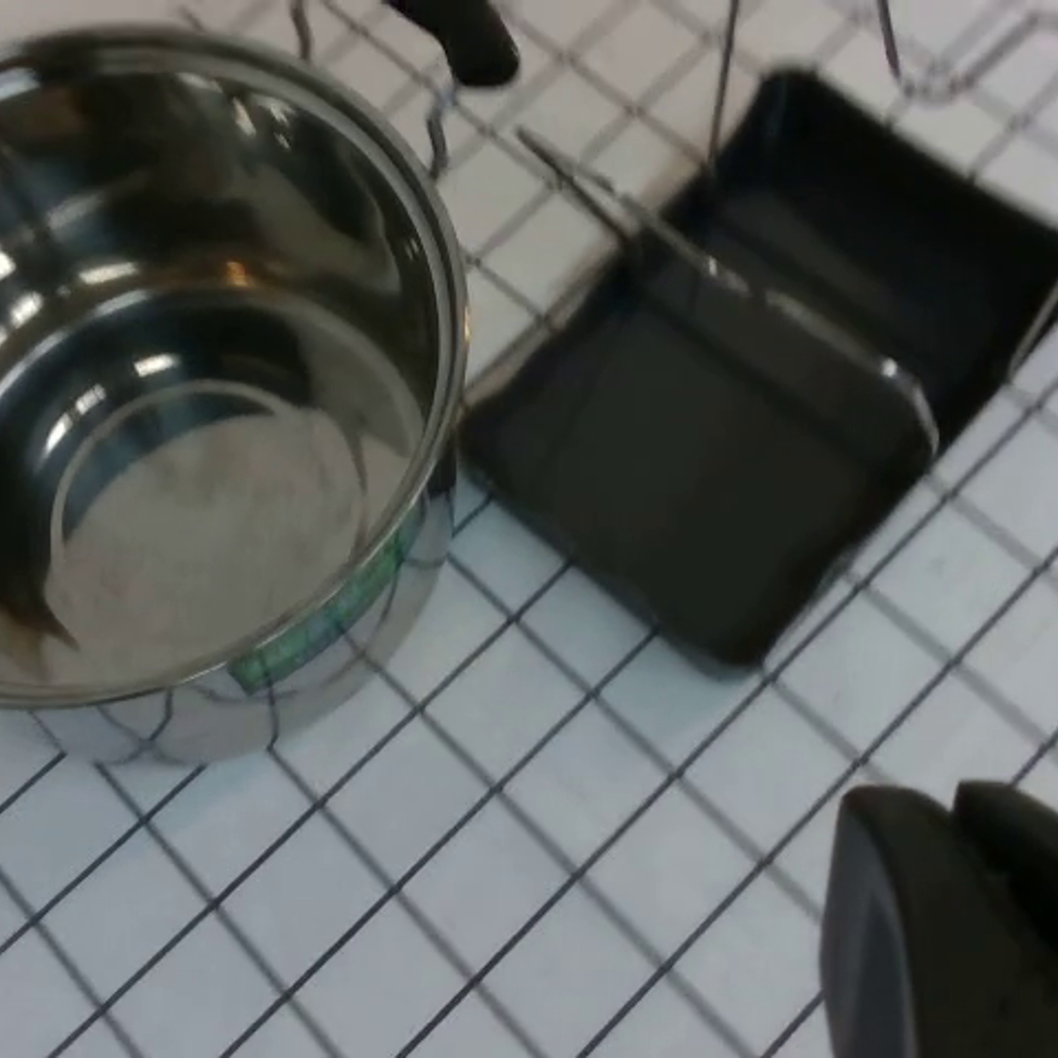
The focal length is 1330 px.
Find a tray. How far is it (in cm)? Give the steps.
Pixel: (686, 488)
Endpoints: (584, 570), (943, 163)
Apparent span = √((943 - 584)² + (570 - 163)²) = 543 px
Actual span ≈ 21.7 cm
Depth = focal length × actual span / apparent span = 1330 × 21.7 / 543 = 53.2 cm
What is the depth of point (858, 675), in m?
0.480
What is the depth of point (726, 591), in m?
0.494
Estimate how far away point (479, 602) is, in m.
0.506
